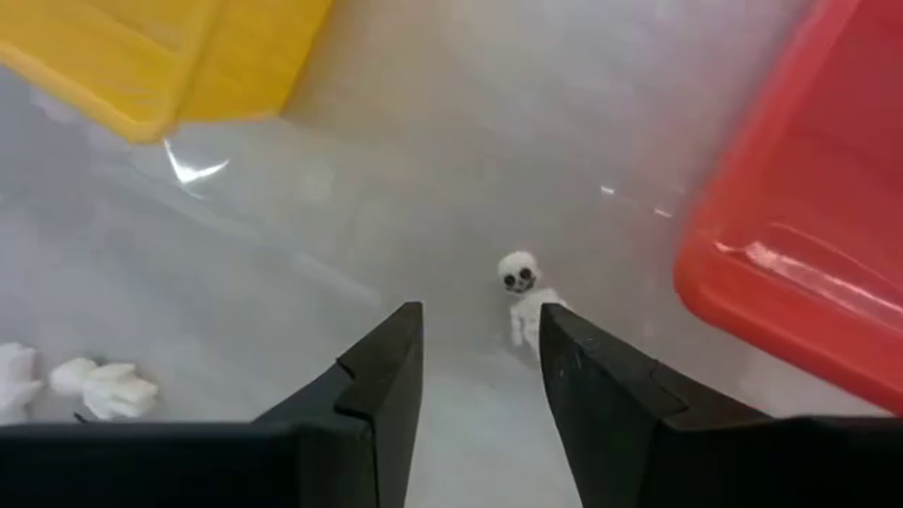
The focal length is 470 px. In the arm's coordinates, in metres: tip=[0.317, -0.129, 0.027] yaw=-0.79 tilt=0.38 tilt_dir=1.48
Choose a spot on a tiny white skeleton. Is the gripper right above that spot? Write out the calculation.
Tiny white skeleton: at (518, 267)
Spot straight below the gripper: (512, 306)
Error right in the image ~ 0.001 m
Error up in the image ~ 0.013 m
Image right, in the arm's axes = (cos(yaw), sin(yaw)) = (cos(-0.79), sin(-0.79)) = (0.704, -0.710)
Image up, in the arm's axes = (-sin(yaw), cos(yaw)) = (0.710, 0.704)
Move = error right * image right + error up * image up = 0.001 * (0.704, -0.710) + 0.013 * (0.710, 0.704) = (0.010, 0.008) m
New position = tip + move = (0.317, -0.129) + (0.010, 0.008) = (0.327, -0.121) m
Length of the move = sqrt(0.010**2 + 0.008**2) = 0.013 m
Lined up (within 0.02 m)? 0.013 < 0.02, so yes
